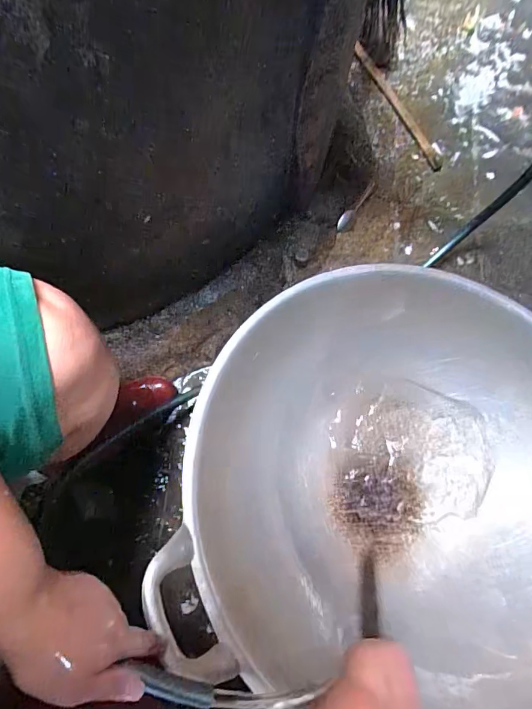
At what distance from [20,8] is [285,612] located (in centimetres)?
68.3

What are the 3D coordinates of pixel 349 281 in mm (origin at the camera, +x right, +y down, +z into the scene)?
(142, -124, 695)

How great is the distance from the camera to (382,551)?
0.710m

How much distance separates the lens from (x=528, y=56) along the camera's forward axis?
1088mm

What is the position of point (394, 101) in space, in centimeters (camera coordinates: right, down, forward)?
(33.5, -66.0, 106.6)

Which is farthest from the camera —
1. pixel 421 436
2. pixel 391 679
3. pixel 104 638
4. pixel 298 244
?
pixel 298 244

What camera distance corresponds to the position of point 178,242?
24.49 inches

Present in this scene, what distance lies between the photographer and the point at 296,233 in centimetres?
87.0

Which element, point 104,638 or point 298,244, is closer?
point 104,638

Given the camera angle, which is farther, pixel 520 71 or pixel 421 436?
pixel 520 71

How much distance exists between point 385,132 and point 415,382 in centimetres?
65.1

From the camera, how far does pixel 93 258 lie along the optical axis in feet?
1.668

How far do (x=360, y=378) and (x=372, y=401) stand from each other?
53 mm

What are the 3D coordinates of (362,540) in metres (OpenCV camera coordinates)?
(0.169, 0.324, 0.715)

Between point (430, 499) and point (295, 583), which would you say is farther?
point (430, 499)

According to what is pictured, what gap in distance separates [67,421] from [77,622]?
0.161 metres

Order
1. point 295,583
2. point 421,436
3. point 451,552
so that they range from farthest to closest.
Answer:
1. point 421,436
2. point 451,552
3. point 295,583

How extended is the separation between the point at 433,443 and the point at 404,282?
1.021ft

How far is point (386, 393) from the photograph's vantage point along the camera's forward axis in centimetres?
79.7

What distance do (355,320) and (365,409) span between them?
0.586ft

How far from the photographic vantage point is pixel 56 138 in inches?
13.73

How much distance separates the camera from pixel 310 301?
2.247 ft

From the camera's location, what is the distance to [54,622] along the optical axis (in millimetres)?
294
